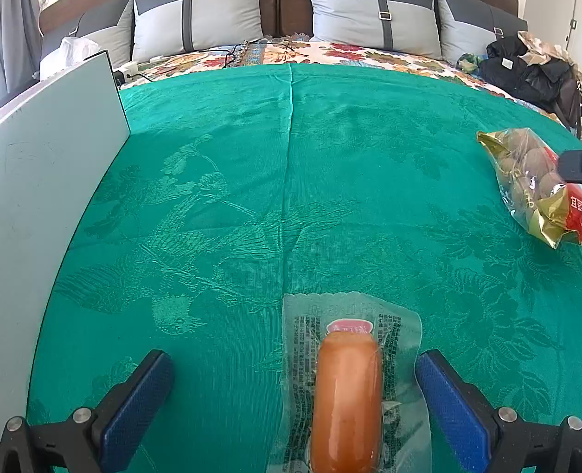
how far away is the sausage packet seen at 347,409 from the green bedcover seen at 335,193
(A) 0.214 m
(B) 0.079 m
(C) 0.048 m
(D) 0.130 m
Answer:
D
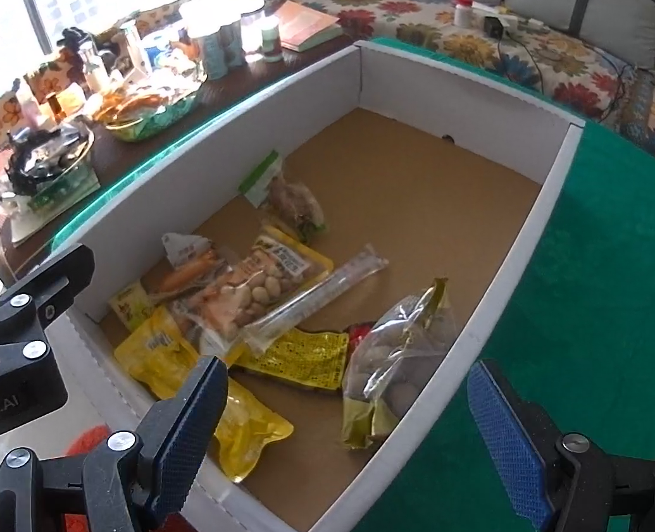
how far away is pixel 550,119 from pixel 438,12
(A) 1.782 m
(B) 3.511 m
(C) 0.904 m
(D) 0.459 m
Answer:
C
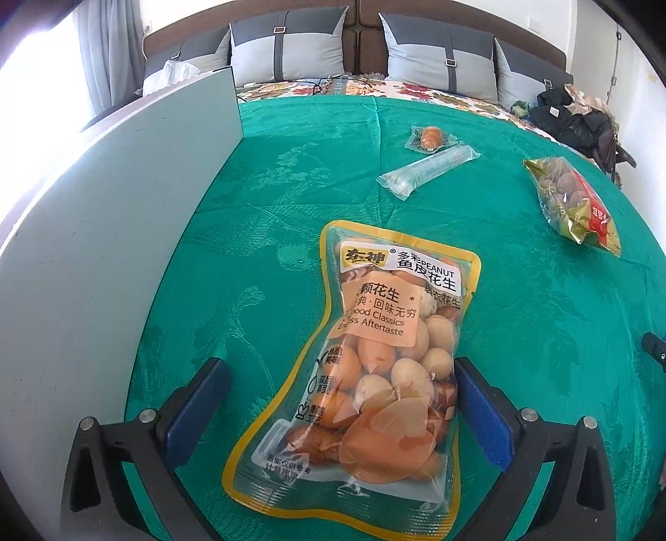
how far away is the green patterned cloth seen at 266,232 from the orange snack seen at 428,137
(A) 0.207 m
(B) 0.050 m
(C) 0.025 m
(D) 0.102 m
Answer:
A
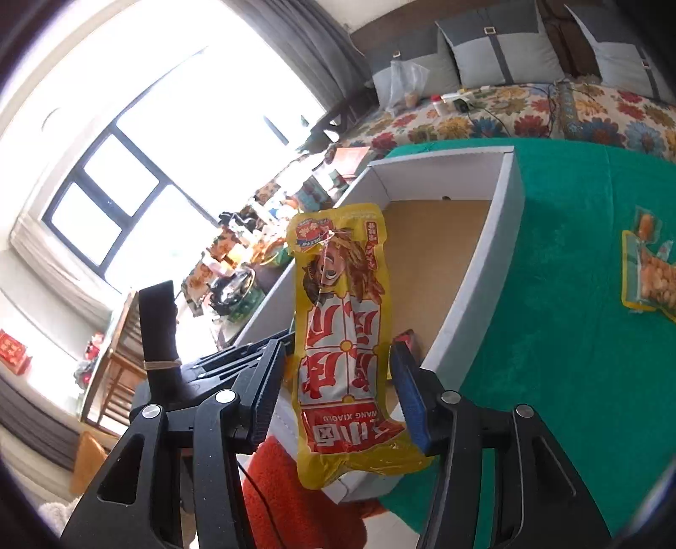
how far away is pixel 375,453 from the yellow snack bag seen at 342,337
(A) 0.120 m
(B) 0.245 m
(C) 0.059 m
Answer:
C
